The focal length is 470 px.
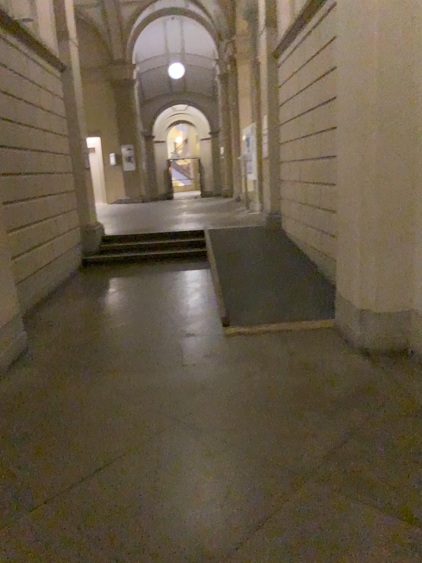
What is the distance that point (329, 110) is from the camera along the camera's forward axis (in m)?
4.64

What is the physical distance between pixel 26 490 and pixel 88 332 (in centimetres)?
222

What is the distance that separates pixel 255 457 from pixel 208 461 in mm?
228

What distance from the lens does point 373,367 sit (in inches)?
127

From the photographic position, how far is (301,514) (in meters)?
1.89

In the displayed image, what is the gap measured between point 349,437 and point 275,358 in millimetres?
1130

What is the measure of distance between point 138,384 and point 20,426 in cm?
78

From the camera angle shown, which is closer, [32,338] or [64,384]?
[64,384]

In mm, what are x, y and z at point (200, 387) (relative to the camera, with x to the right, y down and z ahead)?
(-67, 743, 3100)

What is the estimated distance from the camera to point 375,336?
3445mm

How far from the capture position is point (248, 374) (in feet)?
10.7

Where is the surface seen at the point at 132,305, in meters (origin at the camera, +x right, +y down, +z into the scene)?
(-0.84, 0.33, 4.99)

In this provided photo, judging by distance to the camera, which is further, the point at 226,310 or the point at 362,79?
the point at 226,310

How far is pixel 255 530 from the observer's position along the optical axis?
1.82 metres

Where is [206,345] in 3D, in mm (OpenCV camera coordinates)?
(-28, 573, 3816)

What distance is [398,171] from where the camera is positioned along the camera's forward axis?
3.13 m

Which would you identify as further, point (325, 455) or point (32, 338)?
point (32, 338)

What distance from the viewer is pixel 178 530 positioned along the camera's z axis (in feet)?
6.03

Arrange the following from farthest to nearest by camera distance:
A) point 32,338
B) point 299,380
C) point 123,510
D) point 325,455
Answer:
point 32,338 > point 299,380 > point 325,455 > point 123,510

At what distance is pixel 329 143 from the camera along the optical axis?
4.73 m

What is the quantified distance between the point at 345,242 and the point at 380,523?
2.05 metres

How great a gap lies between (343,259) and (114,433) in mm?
2026

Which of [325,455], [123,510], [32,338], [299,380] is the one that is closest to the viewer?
[123,510]
